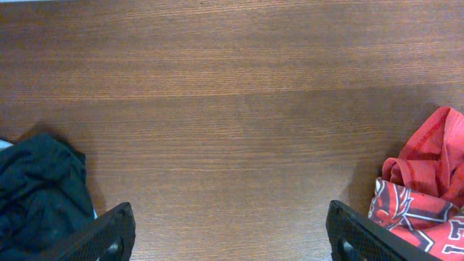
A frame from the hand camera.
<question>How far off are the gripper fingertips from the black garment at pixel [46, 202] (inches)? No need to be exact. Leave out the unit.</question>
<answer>12</answer>
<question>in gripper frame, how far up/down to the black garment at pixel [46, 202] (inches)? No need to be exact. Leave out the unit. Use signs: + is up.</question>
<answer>-5</answer>
